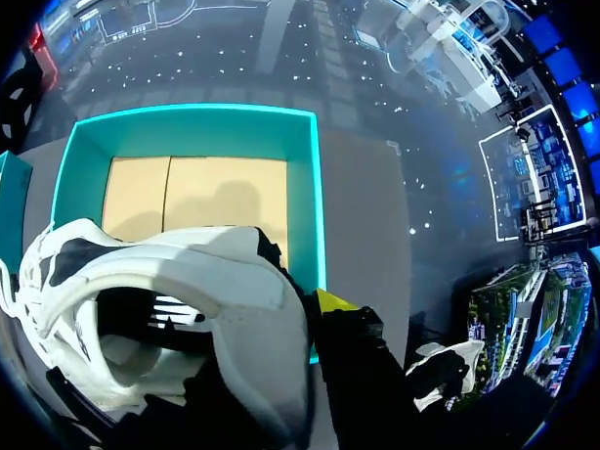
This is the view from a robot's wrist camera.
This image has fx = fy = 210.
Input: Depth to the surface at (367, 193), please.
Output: 15.9 inches
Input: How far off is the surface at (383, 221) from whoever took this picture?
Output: 16.0 inches
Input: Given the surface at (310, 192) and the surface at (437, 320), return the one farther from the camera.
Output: The surface at (437, 320)
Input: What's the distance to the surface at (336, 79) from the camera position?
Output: 17.3 inches
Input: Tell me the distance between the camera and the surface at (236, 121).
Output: 9.1 inches
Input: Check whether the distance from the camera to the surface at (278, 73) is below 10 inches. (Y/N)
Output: N
